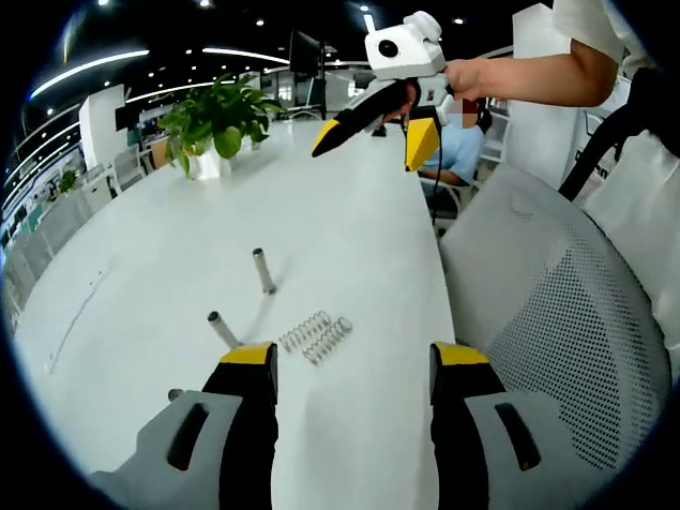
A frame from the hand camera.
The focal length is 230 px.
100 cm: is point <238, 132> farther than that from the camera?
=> no
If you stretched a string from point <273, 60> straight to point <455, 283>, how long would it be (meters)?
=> 6.366 m
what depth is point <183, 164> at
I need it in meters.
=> 0.509 m
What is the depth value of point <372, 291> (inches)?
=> 9.9 in
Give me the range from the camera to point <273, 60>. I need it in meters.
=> 3.925 m
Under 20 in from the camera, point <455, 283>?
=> yes
